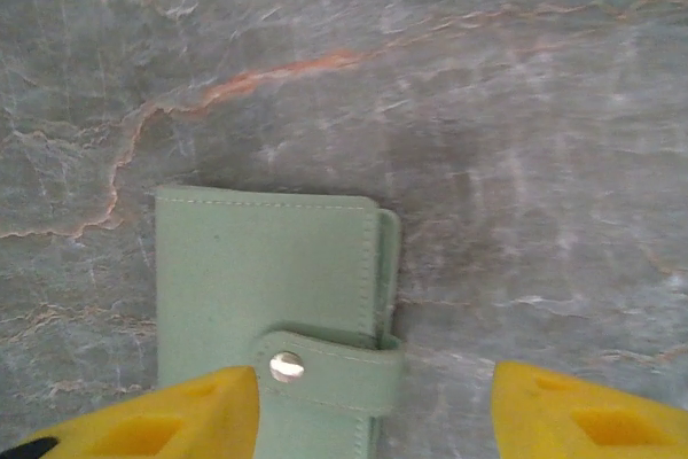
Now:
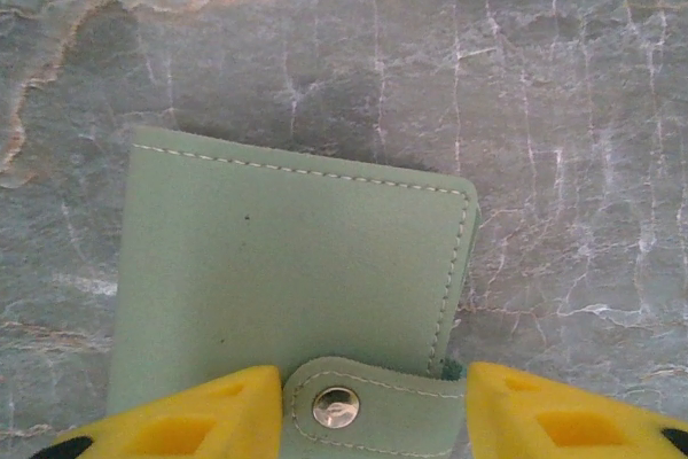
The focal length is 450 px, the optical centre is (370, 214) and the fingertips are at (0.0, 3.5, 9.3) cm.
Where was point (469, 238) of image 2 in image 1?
[377, 241]
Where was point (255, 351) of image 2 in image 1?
[233, 331]
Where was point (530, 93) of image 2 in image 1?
[441, 129]
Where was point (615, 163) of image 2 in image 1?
[525, 176]
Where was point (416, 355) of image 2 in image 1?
[347, 330]
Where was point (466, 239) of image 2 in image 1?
[373, 242]
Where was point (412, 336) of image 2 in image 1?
[342, 316]
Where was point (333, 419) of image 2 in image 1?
[285, 376]
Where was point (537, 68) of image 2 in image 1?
[443, 110]
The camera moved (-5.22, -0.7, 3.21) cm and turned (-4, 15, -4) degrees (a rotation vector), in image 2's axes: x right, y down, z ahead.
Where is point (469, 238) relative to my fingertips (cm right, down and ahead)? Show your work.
Match in image 1: (377, 241)
Lens distortion: small
With the camera's turn undone = (377, 241) rotated by (4, -15, 4) degrees = (256, 206)
Shift in x = 256 - 469 = -213 px
Pixels from centre = 256 - 370 = -114 px
Depth = (focal length * move right - pixels from centre * move ahead) / shift = (450 * (-5.22) - (-114) * 3.21) / (-213) = (-2349 - (-365.94)) / (-213) = -1983.06 / (-213) = 9.3 cm
Right of the camera = (x - centre x) * depth / focal length = (469 - 370) * 9.3 / 450 = 2.0 cm
Down from the camera = (y - centre y) * depth / focal length = (238 - 214) * 9.3 / 450 = 0.5 cm
Offset = (right, down, depth) - fingertips = (2.0, 0.5, 9.3) - (0.0, 3.5, 9.3) = (2.0, -3.0, 0.0) cm
Between the fingers? no
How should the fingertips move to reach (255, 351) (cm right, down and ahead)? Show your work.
Match in image 1: (233, 331)
Lens distortion: small
With the camera's turn undone = (233, 331) rotated by (4, -15, 4) degrees = (85, 295)
Shift in x = 85 - 255 = -170 px
Pixels from centre = 85 - 370 = -285 px
Depth = (focal length * move right - pixels from centre * move ahead) / shift = (450 * (-5.22) - (-285) * 3.21) / (-170) = (-2349 - (-914.85)) / (-170) = -1434.15 / (-170) = 8.4 cm
Right of the camera = (x - centre x) * depth / focal length = (255 - 370) * 8.4 / 450 = -2.1 cm
Down from the camera = (y - centre y) * depth / focal length = (351 - 214) * 8.4 / 450 = 2.6 cm
Offset = (right, down, depth) - fingertips = (-2.1, 2.6, 8.4) - (0.0, 3.5, 9.3) = (-2.1, -0.9, -0.9) cm
Between the fingers? maybe
